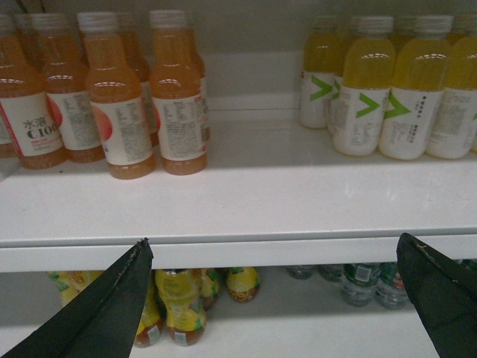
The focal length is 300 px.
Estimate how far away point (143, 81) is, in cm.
38.0
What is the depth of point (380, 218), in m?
0.32
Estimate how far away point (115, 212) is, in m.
0.34
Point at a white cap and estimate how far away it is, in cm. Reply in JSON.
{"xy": [162, 19], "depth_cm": 32.6}
